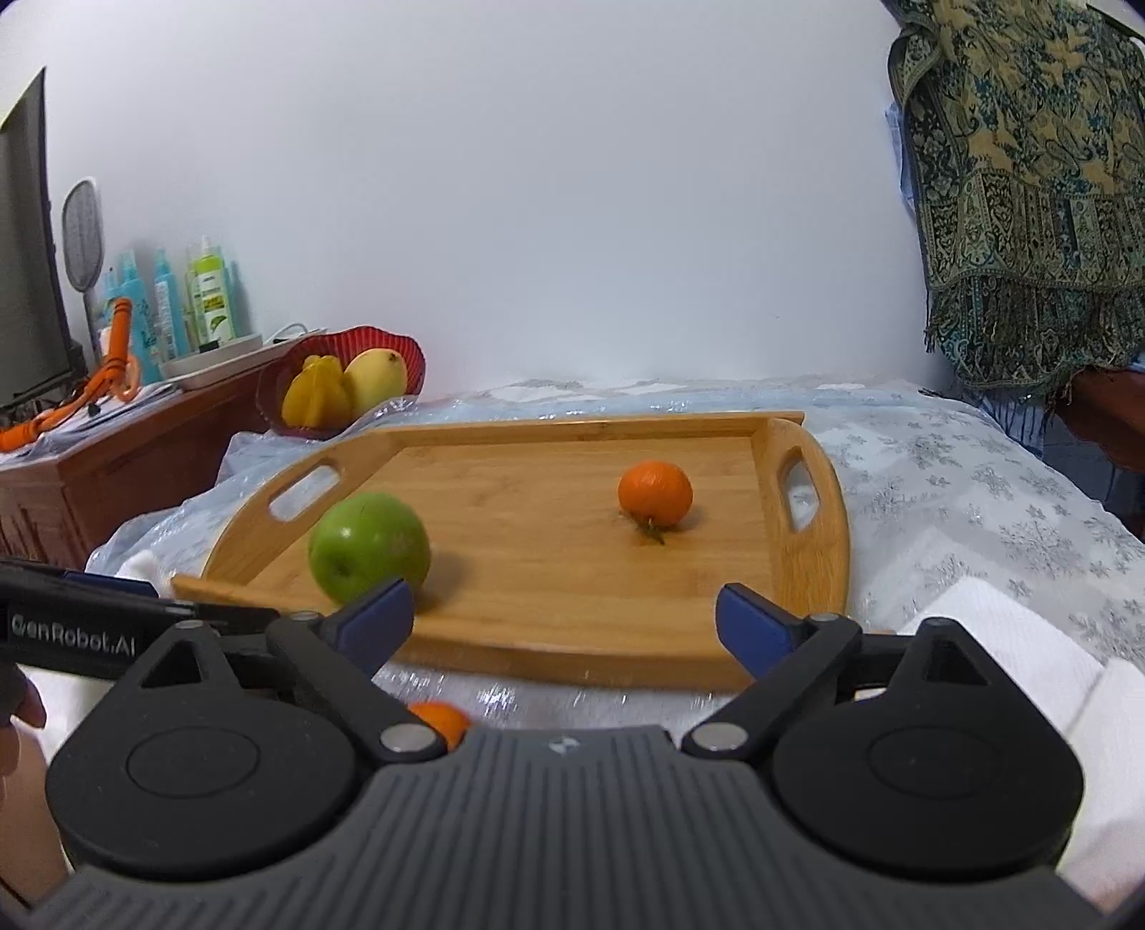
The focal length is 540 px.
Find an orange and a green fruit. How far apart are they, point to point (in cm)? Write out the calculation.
Orange: at (653, 492), depth ≈ 27.3 cm
Green fruit: at (367, 541), depth ≈ 22.8 cm
Difference in the image plane ≈ 13.6 cm
Depth difference = 27.3 - 22.8 = 4.5 cm
Total distance = √(difference in the image plane² + depth difference²) = √(13.6² + 4.5²) = 14.3 cm
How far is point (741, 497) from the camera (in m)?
0.312
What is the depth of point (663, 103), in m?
0.614
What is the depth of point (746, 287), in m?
0.690
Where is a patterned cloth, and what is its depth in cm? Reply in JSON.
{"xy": [1000, 240], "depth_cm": 44.6}
